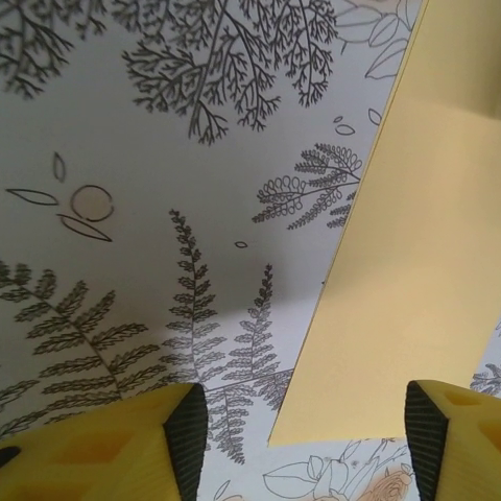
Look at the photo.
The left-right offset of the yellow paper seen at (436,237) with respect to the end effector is 4.4 centimeters right.
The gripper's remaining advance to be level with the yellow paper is 5.5 centimeters.
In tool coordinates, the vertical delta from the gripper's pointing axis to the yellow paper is 1.7 centimeters up.
